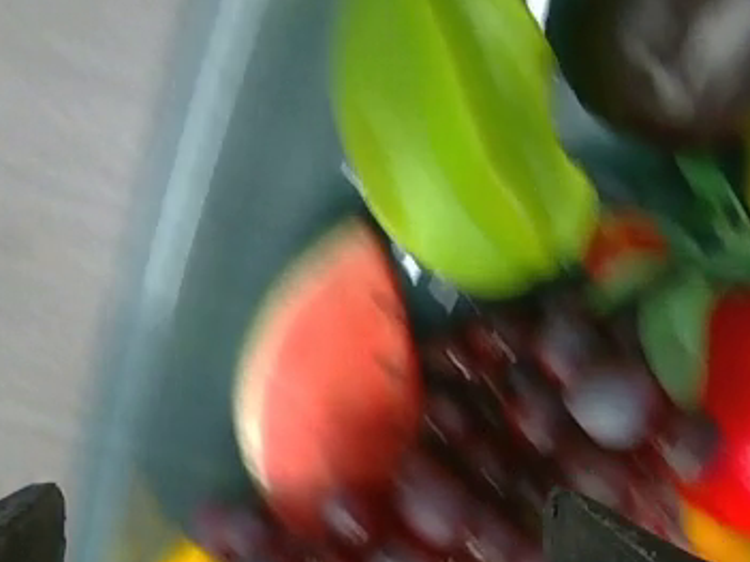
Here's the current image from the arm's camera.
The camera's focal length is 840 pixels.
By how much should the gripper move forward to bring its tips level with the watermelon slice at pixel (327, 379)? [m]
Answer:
About 0.091 m.
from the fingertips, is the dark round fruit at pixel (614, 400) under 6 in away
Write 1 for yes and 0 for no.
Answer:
1
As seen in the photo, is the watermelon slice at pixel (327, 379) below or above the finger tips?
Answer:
In the photo, the watermelon slice at pixel (327, 379) is above the finger tips.
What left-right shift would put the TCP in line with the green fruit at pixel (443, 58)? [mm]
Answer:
Roughly 34 mm to the right.
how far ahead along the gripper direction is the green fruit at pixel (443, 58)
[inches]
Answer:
4.5 in more.
